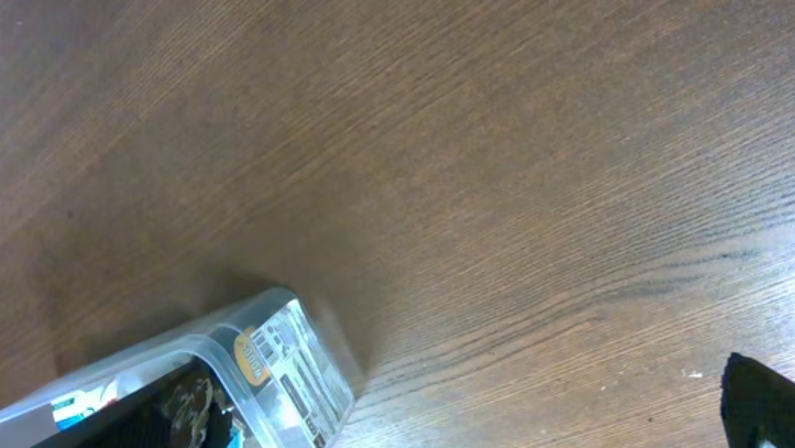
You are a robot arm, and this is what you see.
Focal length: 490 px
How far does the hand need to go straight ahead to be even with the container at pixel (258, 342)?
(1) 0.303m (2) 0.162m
(2)
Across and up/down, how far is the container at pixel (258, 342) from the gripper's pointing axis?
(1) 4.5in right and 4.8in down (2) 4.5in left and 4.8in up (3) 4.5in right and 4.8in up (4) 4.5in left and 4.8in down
(4)
